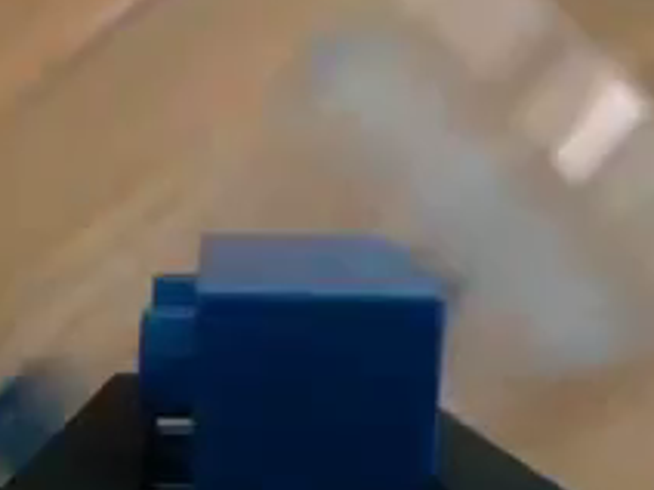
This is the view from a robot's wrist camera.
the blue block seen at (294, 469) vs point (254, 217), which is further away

Looks like point (254, 217).

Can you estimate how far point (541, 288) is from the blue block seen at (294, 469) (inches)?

Around 10.6 in, point to point.

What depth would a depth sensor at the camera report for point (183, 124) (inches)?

Its depth is about 12.6 in.

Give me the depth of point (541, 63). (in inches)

Somewhere near 14.1 in.

